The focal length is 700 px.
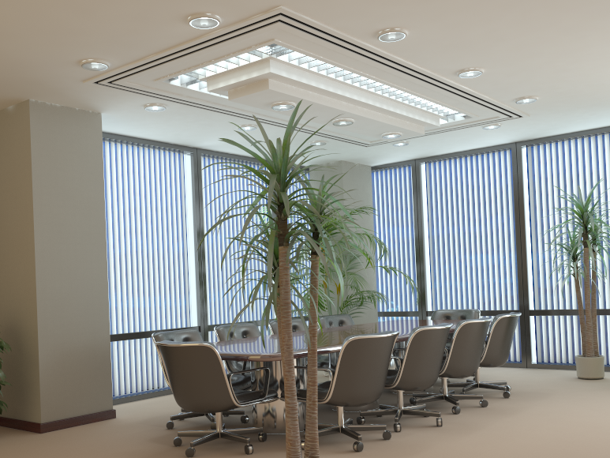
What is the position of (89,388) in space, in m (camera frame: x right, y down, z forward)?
(-2.08, 1.54, 6.53)

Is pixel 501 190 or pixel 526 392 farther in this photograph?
pixel 501 190

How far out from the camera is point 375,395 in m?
5.22

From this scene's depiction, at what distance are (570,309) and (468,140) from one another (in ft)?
8.47

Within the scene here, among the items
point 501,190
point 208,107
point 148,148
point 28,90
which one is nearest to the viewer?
point 28,90

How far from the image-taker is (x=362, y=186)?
10.7m

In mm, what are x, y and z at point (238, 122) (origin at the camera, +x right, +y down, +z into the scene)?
(-725, -1158, 7641)

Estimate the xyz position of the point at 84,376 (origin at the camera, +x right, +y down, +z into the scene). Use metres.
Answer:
(-2.11, 1.41, 6.50)

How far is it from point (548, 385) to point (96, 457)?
16.7 feet

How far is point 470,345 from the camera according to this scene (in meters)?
6.40

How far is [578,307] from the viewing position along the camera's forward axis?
917 centimetres

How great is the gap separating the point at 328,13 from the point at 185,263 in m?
4.62

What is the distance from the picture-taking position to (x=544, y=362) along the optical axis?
9.40 metres

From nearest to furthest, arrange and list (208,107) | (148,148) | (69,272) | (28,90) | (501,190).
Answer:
(28,90) → (69,272) → (208,107) → (148,148) → (501,190)

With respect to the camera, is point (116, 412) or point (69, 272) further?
point (116, 412)

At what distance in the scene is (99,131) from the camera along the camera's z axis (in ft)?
22.7

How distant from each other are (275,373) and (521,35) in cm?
326

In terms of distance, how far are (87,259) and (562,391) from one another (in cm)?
509

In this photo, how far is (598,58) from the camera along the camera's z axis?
6124mm

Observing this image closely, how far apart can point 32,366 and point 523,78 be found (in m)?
5.21

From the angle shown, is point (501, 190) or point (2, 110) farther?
point (501, 190)

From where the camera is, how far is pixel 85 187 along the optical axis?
672 centimetres

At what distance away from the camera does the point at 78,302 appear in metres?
6.53
